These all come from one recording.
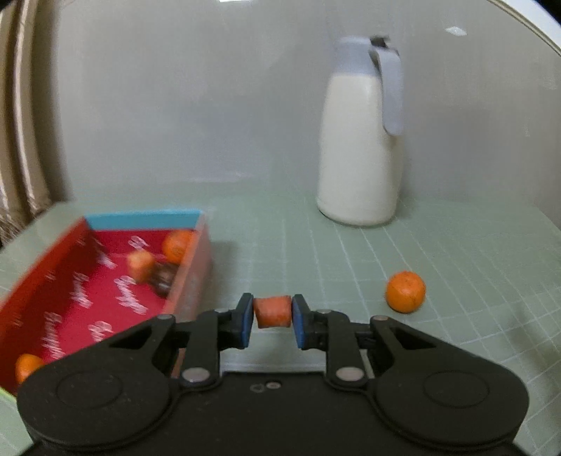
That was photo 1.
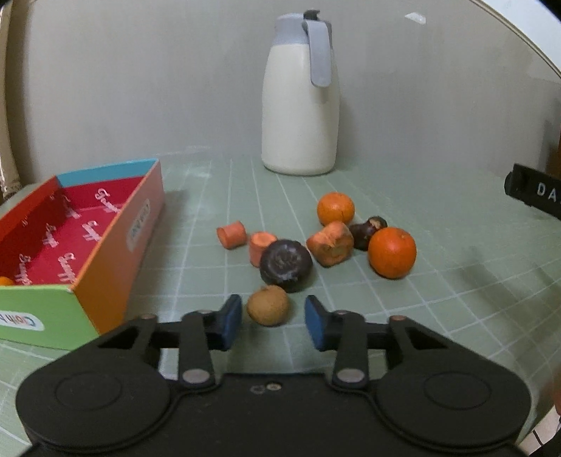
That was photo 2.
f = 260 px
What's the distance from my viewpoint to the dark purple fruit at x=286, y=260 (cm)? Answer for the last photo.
18.2
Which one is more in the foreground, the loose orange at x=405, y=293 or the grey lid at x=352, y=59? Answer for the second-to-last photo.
loose orange
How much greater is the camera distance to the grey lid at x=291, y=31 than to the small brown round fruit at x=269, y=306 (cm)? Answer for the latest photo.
16.2
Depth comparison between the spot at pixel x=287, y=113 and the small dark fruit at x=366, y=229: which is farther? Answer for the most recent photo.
spot at pixel x=287, y=113
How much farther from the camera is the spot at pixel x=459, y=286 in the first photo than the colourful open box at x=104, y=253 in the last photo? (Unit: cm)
10.5
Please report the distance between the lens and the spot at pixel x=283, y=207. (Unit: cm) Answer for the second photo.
31.2
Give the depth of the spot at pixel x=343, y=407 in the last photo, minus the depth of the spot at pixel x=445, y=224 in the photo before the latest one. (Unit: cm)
-31.7
